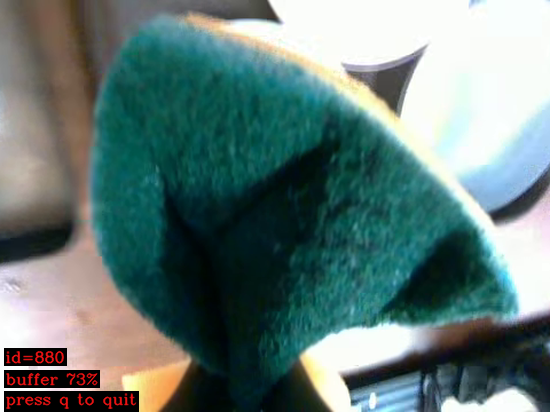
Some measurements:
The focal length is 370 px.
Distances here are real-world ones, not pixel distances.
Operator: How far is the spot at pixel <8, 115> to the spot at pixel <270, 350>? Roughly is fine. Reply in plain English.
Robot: Best guess: 0.26 m.
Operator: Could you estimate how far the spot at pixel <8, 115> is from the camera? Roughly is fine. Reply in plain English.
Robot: Its depth is about 0.23 m.
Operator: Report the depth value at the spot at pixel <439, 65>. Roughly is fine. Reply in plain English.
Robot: 0.32 m or so.
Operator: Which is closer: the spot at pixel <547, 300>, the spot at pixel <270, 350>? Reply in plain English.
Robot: The spot at pixel <270, 350> sits closer.
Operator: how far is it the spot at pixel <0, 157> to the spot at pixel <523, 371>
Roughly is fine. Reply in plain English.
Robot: roughly 0.57 m
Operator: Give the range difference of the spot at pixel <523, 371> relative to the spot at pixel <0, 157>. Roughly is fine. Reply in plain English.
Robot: Roughly 0.21 m farther from the camera.
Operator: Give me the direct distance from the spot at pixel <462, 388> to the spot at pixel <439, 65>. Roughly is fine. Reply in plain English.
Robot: Approximately 0.37 m.
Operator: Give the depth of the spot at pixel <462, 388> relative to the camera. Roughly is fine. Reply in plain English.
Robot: 0.45 m.
